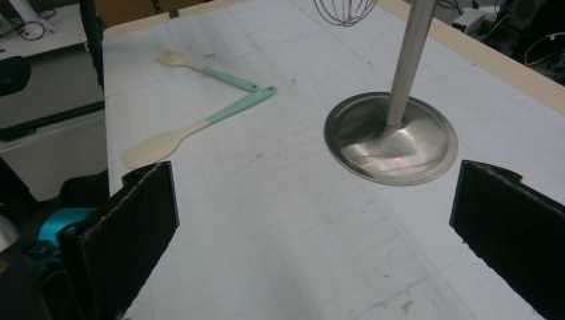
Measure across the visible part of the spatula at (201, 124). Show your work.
Physical size ≈ 21.1 cm
Endpoints: (125, 163), (275, 88)
Apparent size = sqrt((275 - 125)^2 + (163 - 88)^2) = 168 px
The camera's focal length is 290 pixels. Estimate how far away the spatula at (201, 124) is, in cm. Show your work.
Distance from the camera = focal length * physical size / apparent size = 290 * 21.1 / 168 = 36.4 cm
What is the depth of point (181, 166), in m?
0.325
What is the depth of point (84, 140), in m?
1.261
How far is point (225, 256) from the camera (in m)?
0.254
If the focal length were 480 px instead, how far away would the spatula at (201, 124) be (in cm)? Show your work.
Distance from the camera = focal length * physical size / apparent size = 480 * 21.1 / 168 = 60.3 cm
